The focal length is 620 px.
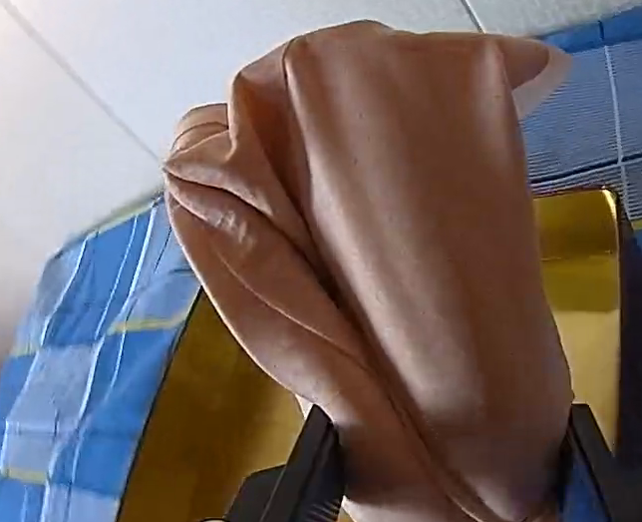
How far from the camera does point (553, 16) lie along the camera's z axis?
0.454 metres

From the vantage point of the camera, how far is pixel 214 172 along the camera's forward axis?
0.367 feet

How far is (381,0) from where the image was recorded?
19.21 inches

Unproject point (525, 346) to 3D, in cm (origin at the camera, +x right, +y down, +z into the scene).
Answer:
(3.5, 1.5, 10.2)

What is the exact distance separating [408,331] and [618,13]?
0.450 metres

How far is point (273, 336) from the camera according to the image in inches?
4.37

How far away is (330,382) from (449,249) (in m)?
0.032

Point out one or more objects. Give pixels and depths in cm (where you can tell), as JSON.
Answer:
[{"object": "gold box", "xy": [263, 388]}, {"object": "peach roll", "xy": [383, 278], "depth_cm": 10.3}]

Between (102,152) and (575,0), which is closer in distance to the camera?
(575,0)

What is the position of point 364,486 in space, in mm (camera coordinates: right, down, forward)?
(7, 42, 109)

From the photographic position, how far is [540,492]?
103mm

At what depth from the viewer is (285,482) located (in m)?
0.092

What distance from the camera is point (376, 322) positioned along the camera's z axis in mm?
105

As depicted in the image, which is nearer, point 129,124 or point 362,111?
point 362,111

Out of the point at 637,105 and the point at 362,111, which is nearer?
the point at 362,111

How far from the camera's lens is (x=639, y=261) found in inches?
11.52

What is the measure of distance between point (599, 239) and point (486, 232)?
23.0cm

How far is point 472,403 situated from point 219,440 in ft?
1.112
